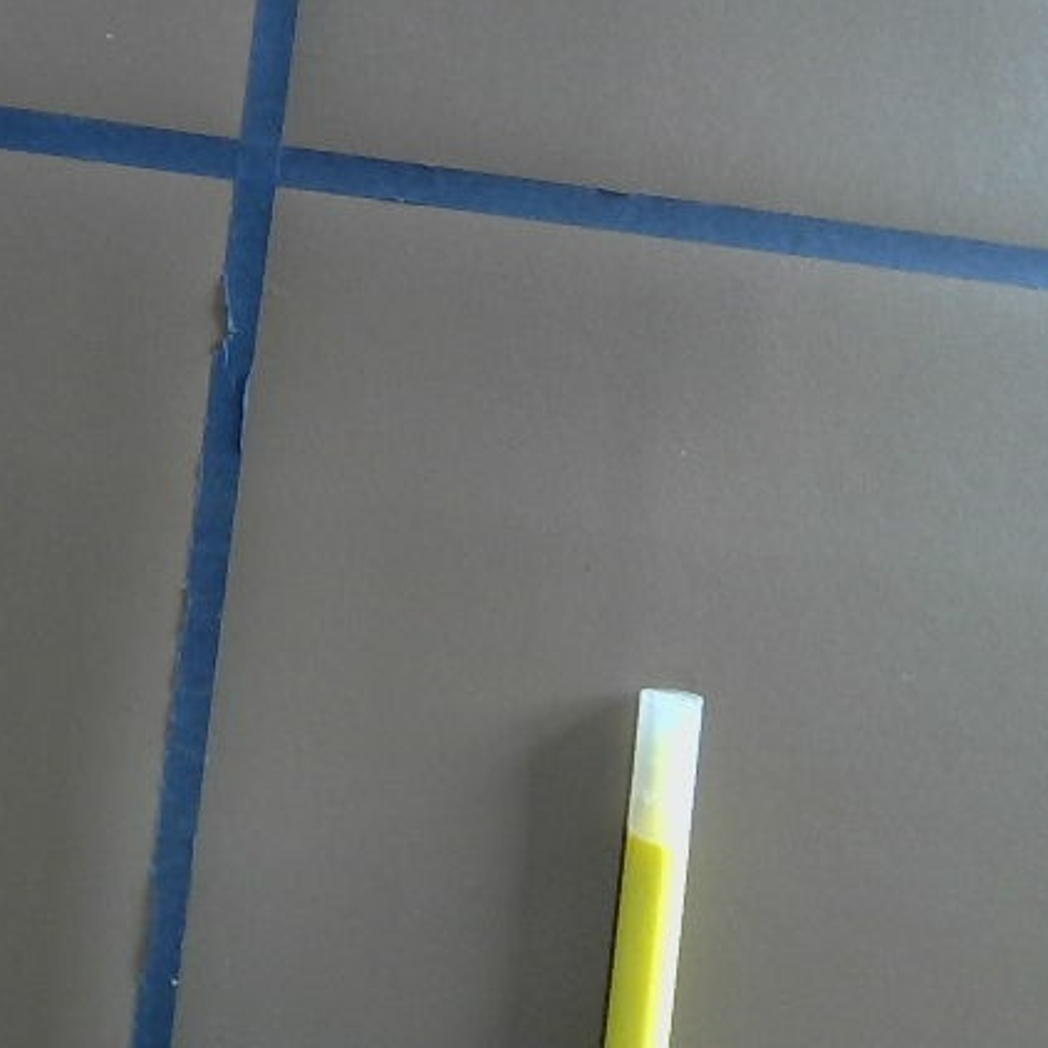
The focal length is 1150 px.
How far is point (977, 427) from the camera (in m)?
0.297
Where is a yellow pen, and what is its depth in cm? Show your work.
Position in the image: (670, 714)
Endpoints: (621, 867), (685, 873)
Size in pixels = √((685 - 621)² + (873 - 867)²) = 64 px
Real size ≈ 1.5 cm
Distance from the camera = focal length · real size / size in pixels = 1150 · 1.5 / 64 = 27.0 cm
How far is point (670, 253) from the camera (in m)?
0.290
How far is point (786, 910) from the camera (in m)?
0.297
